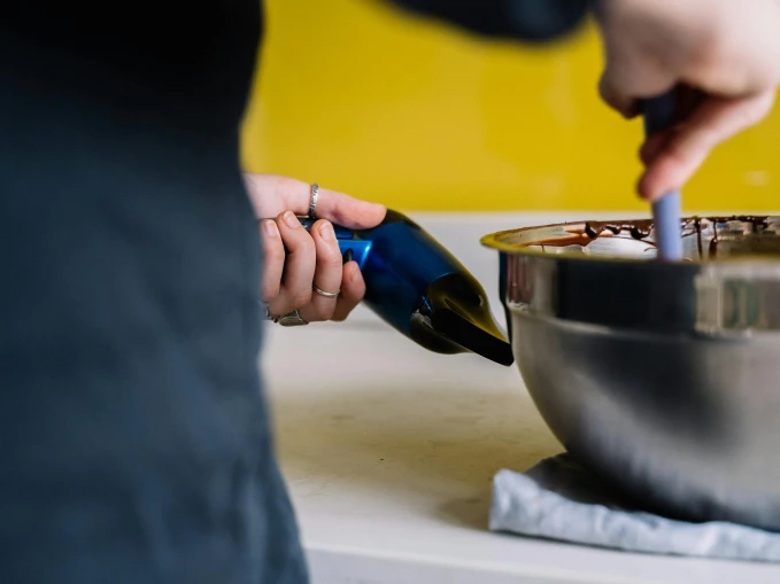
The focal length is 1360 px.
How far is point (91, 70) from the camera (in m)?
0.616
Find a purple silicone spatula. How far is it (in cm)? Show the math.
Location: (672, 199)
Edges: (658, 95), (671, 261)
Apparent size = √((671 - 658)² + (261 - 95)²) = 167 px
True size ≈ 9.5 cm
Distance = focal length · true size / apparent size = 1360 · 9.5 / 167 = 77.4 cm
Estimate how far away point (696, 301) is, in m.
0.721
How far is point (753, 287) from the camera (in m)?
0.715
